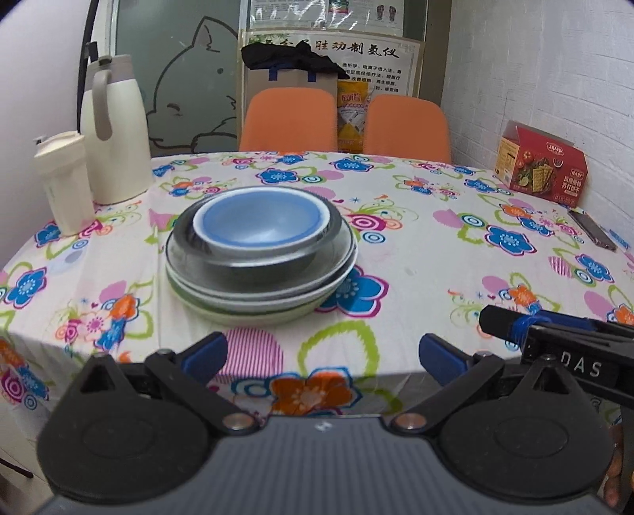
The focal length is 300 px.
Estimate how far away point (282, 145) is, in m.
1.001
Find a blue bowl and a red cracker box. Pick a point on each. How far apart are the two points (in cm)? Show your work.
Blue bowl: at (256, 220), depth ≈ 26.6 cm
Red cracker box: at (538, 163), depth ≈ 52.1 cm
Difference across the image ≈ 58.1 cm
Depth difference = 52.1 − 26.6 = 25.5 cm
Straight-line distance = √(difference across the image² + depth difference²) = √(58.1² + 25.5²) = 63.4 cm
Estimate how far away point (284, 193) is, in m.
0.276
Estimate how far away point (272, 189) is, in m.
0.280
